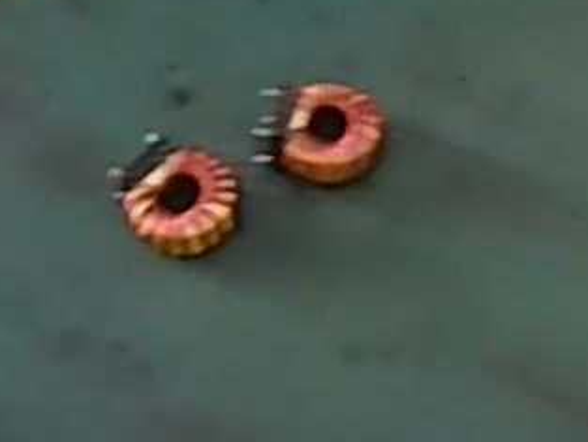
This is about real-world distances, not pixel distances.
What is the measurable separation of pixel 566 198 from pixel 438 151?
6.4 centimetres

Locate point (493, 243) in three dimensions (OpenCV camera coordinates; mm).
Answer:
(91, 10, 564)

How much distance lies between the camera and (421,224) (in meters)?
0.569

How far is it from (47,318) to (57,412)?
45 millimetres

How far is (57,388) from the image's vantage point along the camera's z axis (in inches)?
20.62

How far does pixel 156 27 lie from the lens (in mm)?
646

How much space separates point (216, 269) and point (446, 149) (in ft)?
0.413

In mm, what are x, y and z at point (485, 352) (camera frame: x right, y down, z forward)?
(83, 57, 534)

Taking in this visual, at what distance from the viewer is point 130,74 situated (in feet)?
2.052

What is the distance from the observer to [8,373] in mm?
529

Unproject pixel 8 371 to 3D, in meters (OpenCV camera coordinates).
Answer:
(-0.121, 0.064, 0.529)

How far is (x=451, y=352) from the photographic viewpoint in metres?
0.535

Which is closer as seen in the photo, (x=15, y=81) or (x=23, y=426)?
(x=23, y=426)

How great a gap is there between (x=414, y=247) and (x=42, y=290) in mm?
167

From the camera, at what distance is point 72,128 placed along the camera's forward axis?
1.971 feet

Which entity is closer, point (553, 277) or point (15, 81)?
point (553, 277)

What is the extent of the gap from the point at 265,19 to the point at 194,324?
0.180m

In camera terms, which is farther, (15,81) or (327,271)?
(15,81)

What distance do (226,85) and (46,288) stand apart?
0.456ft

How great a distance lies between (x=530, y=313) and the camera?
1.784 feet

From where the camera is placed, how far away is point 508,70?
2.009 ft
